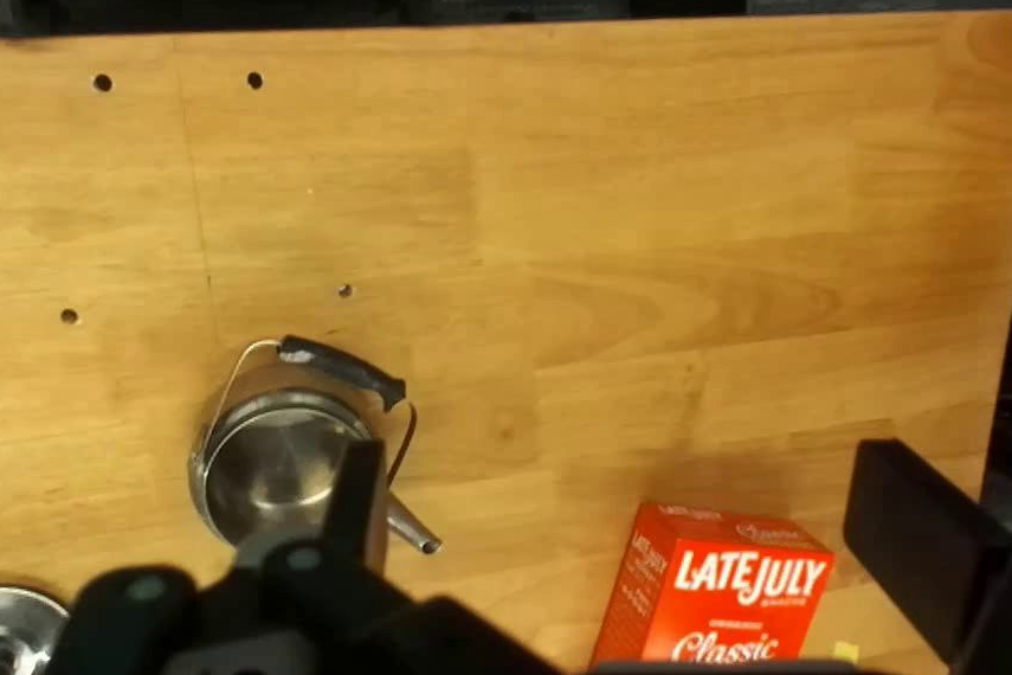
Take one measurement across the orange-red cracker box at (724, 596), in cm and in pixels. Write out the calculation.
Physical size ≈ 14.3 cm
Opposite edges: (615, 582), (815, 609)
Apparent size = √((815 − 615)² + (609 − 582)²) = 202 px
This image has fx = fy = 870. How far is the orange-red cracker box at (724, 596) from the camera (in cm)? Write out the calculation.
Depth = focal length × physical size ÷ apparent size = 870 × 14.3 ÷ 202 = 61.6 cm
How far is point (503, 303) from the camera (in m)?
0.56
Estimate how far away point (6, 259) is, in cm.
48.0
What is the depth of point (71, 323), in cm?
50.1
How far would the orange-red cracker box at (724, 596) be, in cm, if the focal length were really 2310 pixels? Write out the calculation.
Depth = focal length × physical size ÷ apparent size = 2310 × 14.3 ÷ 202 = 163.5 cm
